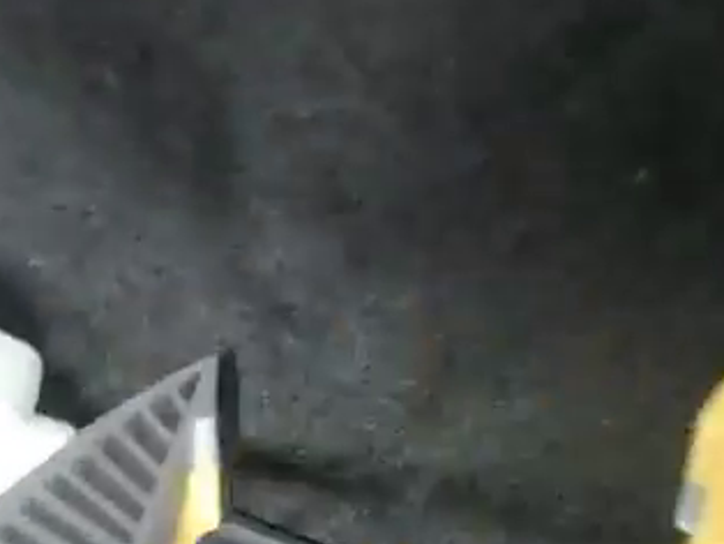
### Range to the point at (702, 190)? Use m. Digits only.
0.142

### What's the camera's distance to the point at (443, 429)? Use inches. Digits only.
6.2

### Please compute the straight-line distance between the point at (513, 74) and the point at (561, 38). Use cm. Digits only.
0.7

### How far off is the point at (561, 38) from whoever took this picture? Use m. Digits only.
0.129

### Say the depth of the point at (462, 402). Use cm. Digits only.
15.6

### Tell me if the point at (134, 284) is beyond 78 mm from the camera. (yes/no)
Yes

